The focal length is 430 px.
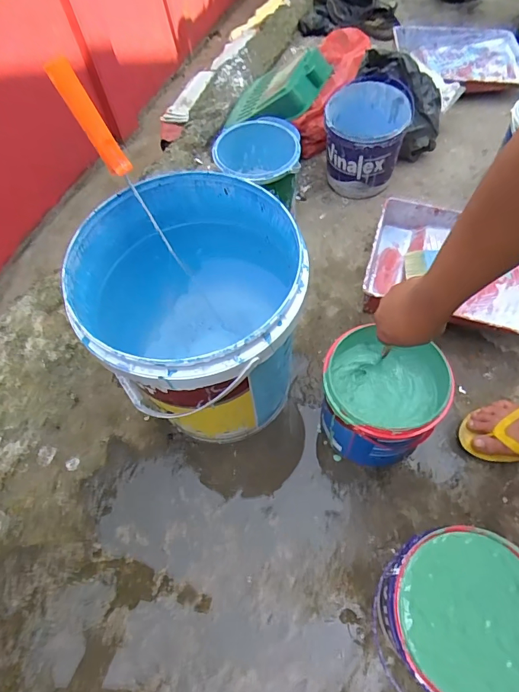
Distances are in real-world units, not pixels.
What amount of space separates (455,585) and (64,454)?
2.218 ft

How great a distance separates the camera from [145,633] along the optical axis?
65.8 centimetres

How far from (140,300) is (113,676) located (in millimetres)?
568

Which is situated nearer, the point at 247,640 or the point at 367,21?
the point at 247,640

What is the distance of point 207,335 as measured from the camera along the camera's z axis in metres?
0.801

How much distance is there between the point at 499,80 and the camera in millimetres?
1207

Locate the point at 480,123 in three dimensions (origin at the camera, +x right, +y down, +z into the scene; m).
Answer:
(0.602, -0.605, 1.173)

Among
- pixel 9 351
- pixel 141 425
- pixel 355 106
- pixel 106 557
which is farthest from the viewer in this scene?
pixel 355 106

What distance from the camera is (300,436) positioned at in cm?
86.7

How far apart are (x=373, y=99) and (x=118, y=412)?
0.915 metres

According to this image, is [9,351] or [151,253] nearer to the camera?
[151,253]

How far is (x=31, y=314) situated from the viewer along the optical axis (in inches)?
37.15

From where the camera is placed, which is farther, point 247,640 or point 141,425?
point 141,425

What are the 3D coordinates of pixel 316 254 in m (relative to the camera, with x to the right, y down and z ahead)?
(0.133, -0.216, 1.015)

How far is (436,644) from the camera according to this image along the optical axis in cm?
46.2

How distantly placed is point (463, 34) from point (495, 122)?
37.1 cm

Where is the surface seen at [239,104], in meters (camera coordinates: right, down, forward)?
(-0.061, -0.723, 1.292)

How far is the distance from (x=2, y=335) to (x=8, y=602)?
0.512 m

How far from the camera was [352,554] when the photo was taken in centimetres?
69.1

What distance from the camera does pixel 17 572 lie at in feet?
2.362

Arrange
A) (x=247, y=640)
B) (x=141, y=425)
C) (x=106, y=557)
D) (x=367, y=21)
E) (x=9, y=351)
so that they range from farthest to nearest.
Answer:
(x=367, y=21) → (x=9, y=351) → (x=141, y=425) → (x=106, y=557) → (x=247, y=640)

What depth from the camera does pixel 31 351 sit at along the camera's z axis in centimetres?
90.3

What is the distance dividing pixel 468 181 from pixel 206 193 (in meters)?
0.770
